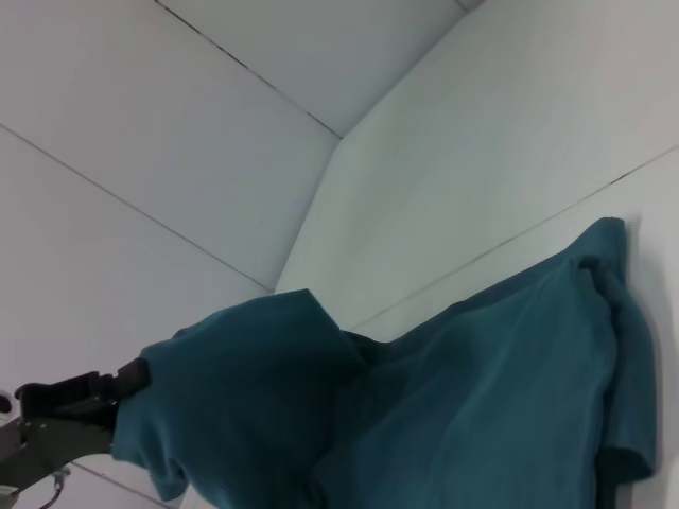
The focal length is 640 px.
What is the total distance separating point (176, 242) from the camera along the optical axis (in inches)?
41.52

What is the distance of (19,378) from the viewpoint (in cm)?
86.7

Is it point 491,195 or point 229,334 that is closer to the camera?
point 229,334

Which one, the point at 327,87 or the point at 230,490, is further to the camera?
the point at 327,87

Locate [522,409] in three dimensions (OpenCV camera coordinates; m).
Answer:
(0.103, 0.089, 0.378)

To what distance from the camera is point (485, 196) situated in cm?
60.5

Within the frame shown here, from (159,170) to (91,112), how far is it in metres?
0.13

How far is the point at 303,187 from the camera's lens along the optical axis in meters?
1.21

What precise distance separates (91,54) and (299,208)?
0.43 meters

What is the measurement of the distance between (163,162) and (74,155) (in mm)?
137

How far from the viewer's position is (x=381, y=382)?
0.53 meters

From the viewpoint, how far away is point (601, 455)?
0.33m

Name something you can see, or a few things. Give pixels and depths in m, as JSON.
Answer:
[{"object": "shirt", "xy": [477, 392], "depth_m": 0.415}]

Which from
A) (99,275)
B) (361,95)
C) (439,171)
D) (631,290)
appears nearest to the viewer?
(631,290)

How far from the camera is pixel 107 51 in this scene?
1060 mm

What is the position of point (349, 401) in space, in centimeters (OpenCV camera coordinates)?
(0.3, 12.1, 53.8)

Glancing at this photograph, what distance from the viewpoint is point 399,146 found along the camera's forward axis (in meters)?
0.94

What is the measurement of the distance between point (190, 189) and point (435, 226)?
56.1 centimetres
